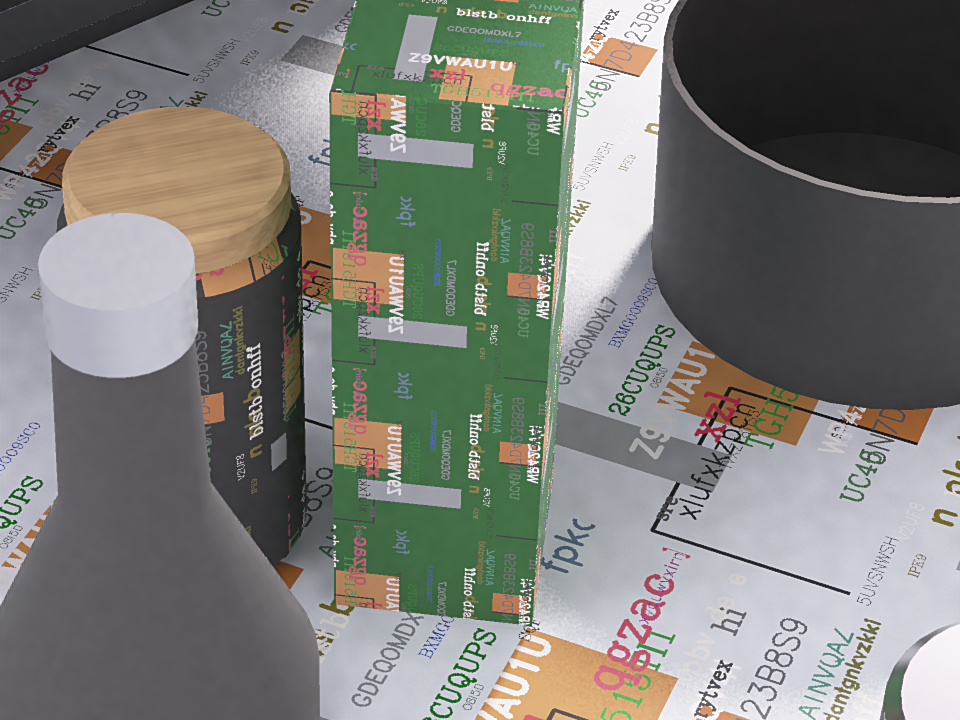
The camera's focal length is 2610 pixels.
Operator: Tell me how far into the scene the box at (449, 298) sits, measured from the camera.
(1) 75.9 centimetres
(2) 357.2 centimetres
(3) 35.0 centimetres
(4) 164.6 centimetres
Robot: 1
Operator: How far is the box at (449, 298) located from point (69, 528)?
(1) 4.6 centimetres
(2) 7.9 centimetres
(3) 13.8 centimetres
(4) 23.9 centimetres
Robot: 4
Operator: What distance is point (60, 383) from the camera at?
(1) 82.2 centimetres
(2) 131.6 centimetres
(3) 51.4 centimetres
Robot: 3
